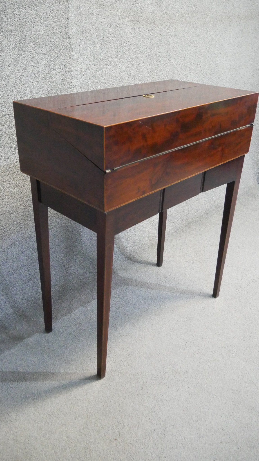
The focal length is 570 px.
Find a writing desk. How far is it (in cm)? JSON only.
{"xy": [131, 165], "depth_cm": 171.2}
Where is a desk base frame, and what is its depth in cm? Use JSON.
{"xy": [122, 223], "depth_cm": 185.0}
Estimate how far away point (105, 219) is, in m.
1.758
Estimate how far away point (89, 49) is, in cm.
223.9
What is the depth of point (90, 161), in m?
1.655
